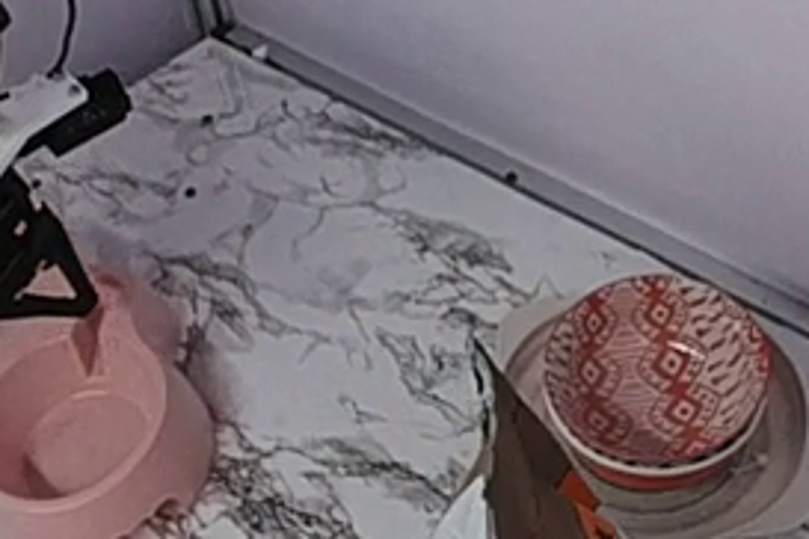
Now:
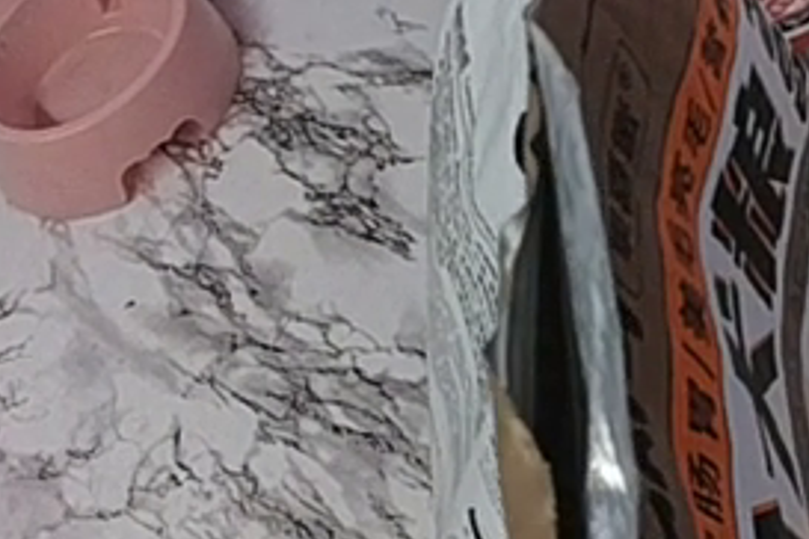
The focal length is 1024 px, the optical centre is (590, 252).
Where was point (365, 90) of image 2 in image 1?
[329, 479]
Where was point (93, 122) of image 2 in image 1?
[85, 501]
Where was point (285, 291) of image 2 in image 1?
out of view
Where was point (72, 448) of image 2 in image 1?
out of view
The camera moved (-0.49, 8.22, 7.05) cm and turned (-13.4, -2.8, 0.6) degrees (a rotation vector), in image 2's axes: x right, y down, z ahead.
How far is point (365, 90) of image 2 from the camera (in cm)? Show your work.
Match in image 1: (329, 479)
Lens distortion: too large to triangulate
Depth by eye ≈ 53.0 cm
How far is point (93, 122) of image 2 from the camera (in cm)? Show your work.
Match in image 1: (85, 501)
Lens distortion: too large to triangulate
Depth by eye ≈ 46.6 cm
